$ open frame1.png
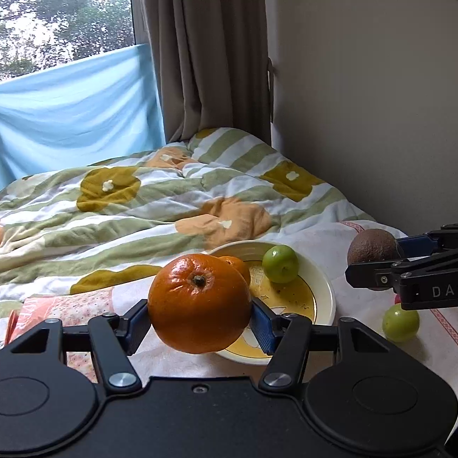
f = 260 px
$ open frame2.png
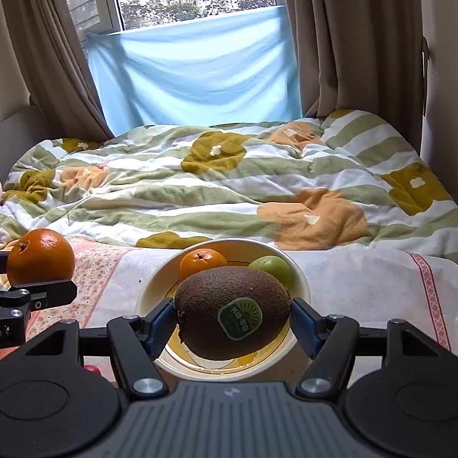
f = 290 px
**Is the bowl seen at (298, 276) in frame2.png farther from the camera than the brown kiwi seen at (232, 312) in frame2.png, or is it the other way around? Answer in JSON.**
{"result": "bowl"}

